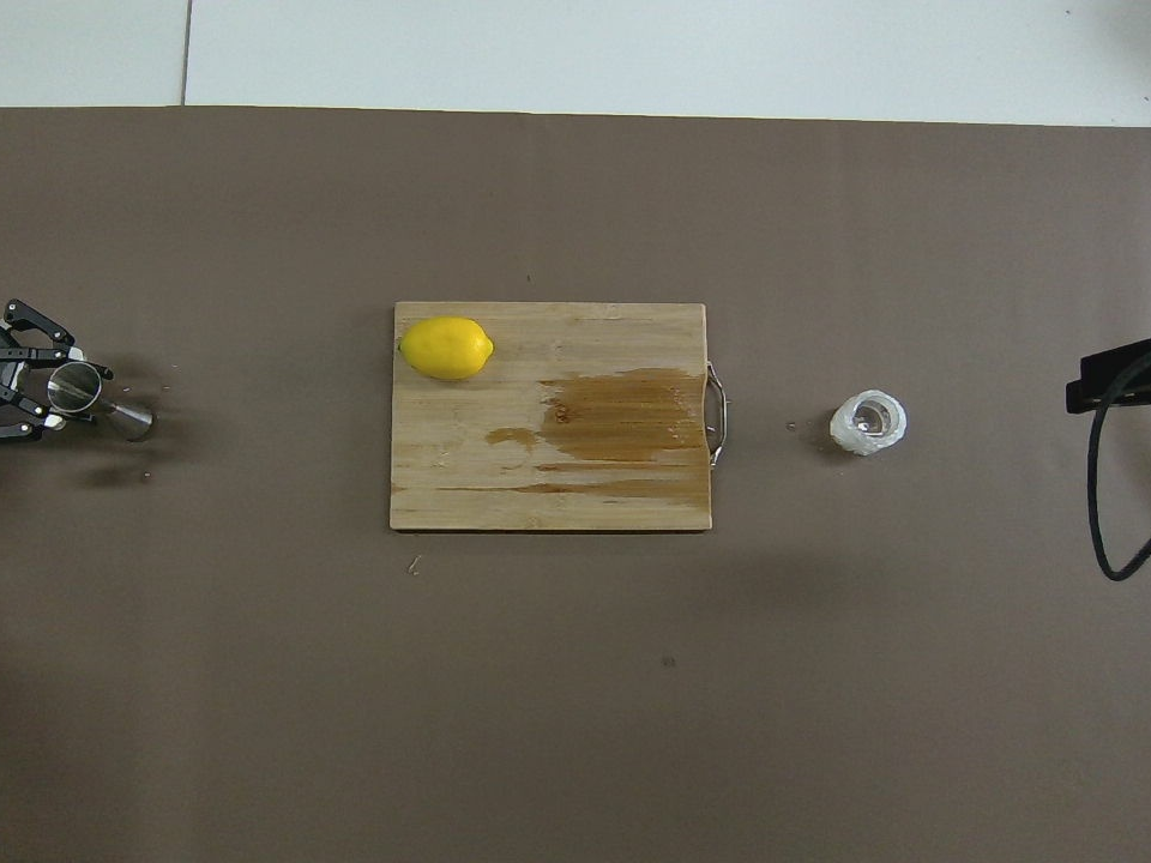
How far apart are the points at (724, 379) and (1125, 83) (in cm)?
58.7
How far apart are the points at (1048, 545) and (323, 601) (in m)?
0.76
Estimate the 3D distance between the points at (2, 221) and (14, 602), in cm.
41.5
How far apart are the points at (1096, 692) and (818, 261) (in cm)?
53.3
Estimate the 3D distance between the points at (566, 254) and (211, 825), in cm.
69.4
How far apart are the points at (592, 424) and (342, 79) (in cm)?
48.8
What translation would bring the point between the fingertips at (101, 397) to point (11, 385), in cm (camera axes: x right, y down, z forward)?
-7.0, -1.0, -2.5
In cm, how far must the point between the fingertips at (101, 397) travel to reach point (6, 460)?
17.3
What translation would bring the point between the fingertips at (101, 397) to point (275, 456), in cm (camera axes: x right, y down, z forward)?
13.7, 5.9, 9.4
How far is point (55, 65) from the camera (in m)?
0.94
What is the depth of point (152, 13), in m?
0.94
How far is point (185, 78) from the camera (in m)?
0.94
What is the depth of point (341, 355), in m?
0.89
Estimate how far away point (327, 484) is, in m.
0.87
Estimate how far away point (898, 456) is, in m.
0.88
